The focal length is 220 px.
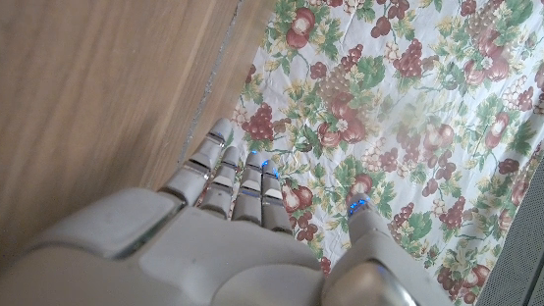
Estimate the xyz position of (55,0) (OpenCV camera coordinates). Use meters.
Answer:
(-0.081, -0.053, 0.090)

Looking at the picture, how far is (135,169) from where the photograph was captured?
19.2 centimetres

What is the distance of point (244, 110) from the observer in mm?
568

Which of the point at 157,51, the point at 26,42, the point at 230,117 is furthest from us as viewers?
the point at 230,117

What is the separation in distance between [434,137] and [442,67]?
0.17 m

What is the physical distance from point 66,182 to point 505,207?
0.93 m

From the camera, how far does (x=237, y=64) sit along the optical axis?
0.41 meters

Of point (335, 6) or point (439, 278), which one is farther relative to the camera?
point (439, 278)

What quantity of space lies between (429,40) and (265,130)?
479 mm

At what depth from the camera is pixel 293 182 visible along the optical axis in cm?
57.7

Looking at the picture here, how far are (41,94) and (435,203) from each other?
2.516 ft

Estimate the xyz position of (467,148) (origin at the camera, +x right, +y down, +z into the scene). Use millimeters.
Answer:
(546, -11, 594)

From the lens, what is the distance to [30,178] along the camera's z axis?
0.342 feet

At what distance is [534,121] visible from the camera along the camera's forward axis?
592 millimetres

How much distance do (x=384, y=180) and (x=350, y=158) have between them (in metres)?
0.12

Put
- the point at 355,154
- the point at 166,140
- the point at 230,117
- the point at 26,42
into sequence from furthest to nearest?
the point at 355,154, the point at 230,117, the point at 166,140, the point at 26,42

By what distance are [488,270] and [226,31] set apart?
2.943 ft

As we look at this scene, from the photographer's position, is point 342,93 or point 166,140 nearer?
point 166,140

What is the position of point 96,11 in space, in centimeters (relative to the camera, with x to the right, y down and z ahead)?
(-8.0, -5.9, 10.8)

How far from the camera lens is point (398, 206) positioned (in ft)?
1.95

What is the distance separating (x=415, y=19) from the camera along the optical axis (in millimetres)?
575

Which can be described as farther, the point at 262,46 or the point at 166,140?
the point at 262,46

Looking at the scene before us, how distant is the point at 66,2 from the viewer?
0.09 metres
